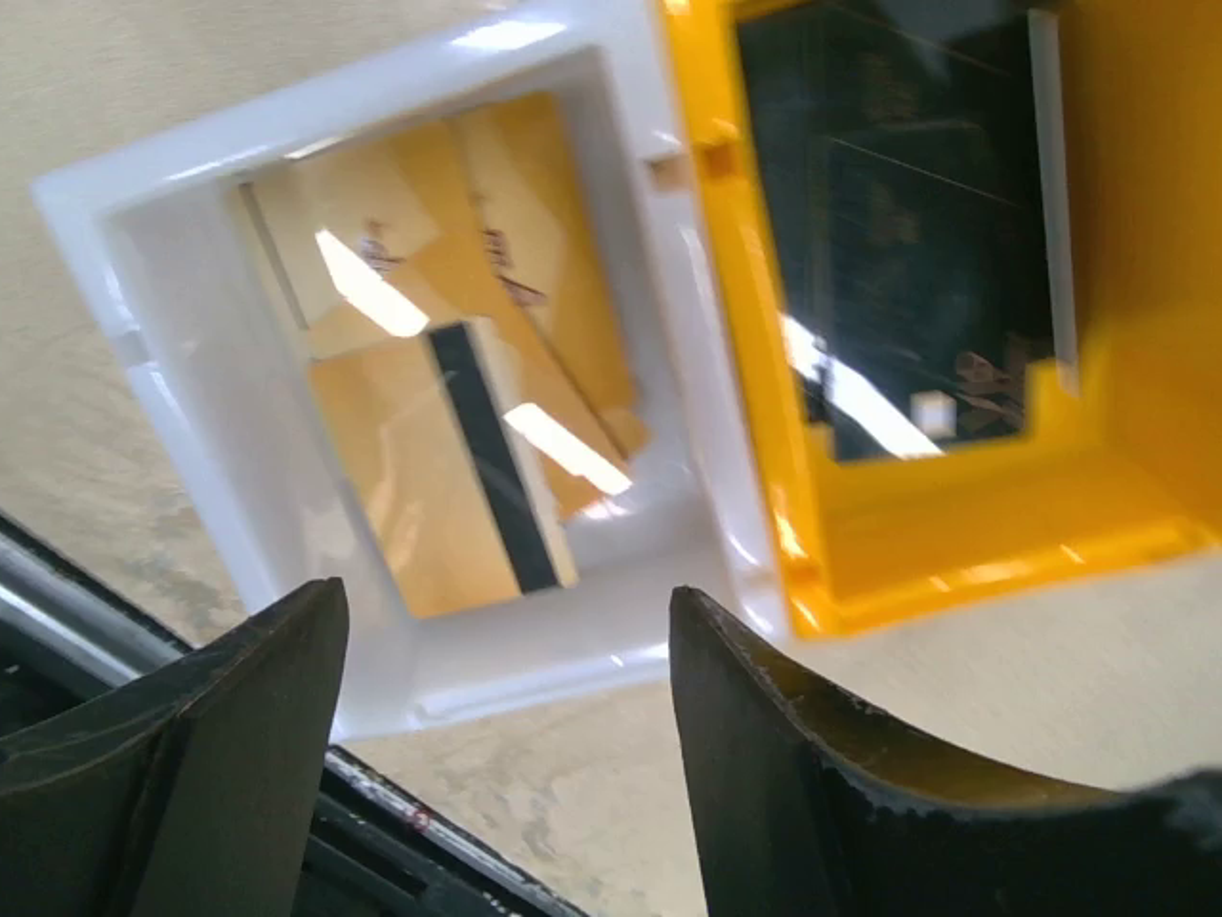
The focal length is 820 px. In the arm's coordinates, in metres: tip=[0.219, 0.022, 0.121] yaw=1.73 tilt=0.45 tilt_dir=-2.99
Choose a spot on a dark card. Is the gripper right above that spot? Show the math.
Dark card: pixel (892, 249)
Going straight down, the gripper lands at: (515, 434)
Gap right in the picture ≈ 0.095 m
Gap up in the picture ≈ 0.053 m
Picture right, in the arm's axes = (cos(yaw), sin(yaw)) = (cos(1.73), sin(1.73)) = (-0.159, 0.987)
Picture up, in the arm's axes = (-sin(yaw), cos(yaw)) = (-0.987, -0.159)
Move = gap right · picture right + gap up · picture up = 0.095 · (-0.159, 0.987) + 0.053 · (-0.987, -0.159) = (-0.067, 0.085) m
New position = tip + move = (0.219, 0.022) + (-0.067, 0.085) = (0.152, 0.107) m
Distance to move = √((-0.067)² + 0.085²) = 0.108 m
Lined up (within 0.02 m)? 0.108 ≥ 0.02, so no
